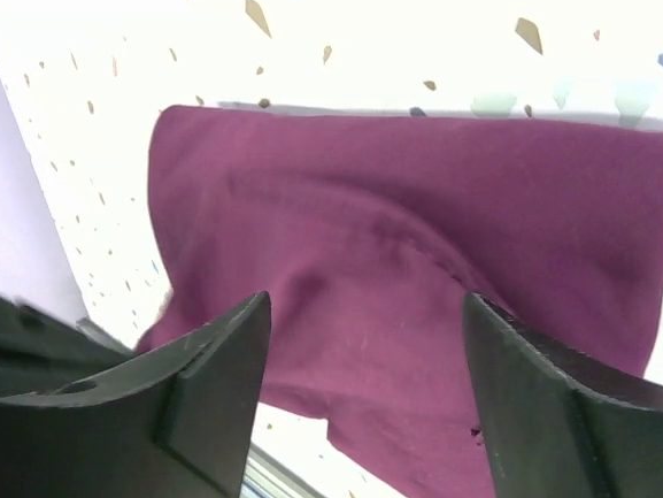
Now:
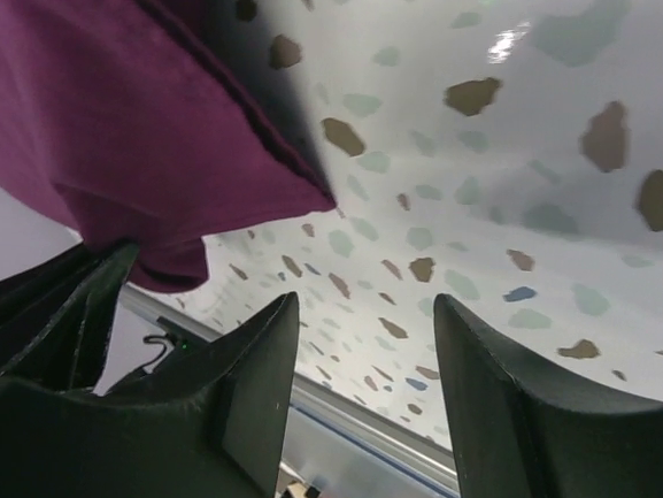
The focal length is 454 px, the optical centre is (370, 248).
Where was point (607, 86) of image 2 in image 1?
out of view
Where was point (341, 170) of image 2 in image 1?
hidden
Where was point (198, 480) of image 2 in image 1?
on the gripper
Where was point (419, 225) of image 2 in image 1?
hidden
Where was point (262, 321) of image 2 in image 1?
on the gripper
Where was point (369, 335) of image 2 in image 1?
hidden
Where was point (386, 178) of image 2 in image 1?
hidden
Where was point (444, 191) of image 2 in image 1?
hidden
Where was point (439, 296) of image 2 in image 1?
on the gripper
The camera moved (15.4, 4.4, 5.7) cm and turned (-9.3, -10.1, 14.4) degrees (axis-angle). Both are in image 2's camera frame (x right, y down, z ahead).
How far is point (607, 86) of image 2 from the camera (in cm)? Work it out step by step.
Same point in image 1: out of view, so can't triangulate
Depth by eye ≈ 11.1 cm
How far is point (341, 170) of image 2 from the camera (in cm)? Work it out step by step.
Same point in image 1: hidden, so can't triangulate
Depth by eye ≈ 19.6 cm
